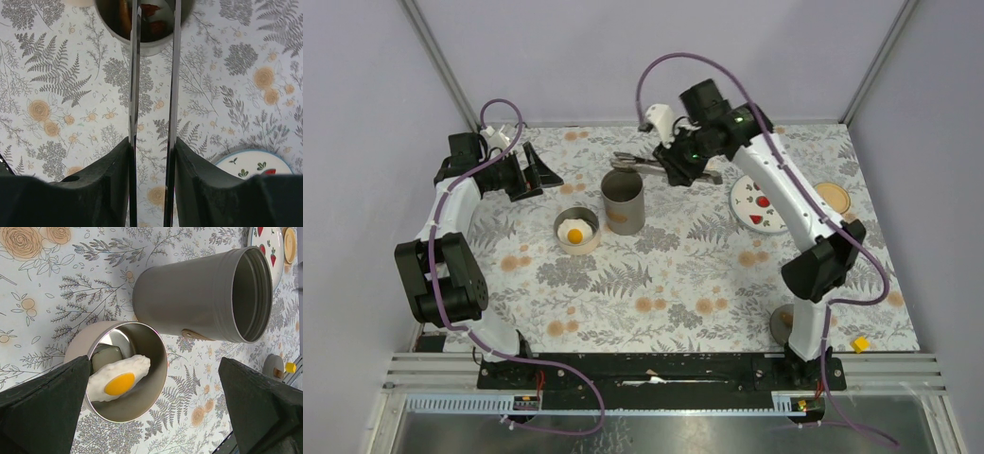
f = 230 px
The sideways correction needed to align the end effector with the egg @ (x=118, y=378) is 0.044 m to the left.
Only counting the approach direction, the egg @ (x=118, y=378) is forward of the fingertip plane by 0.051 m.
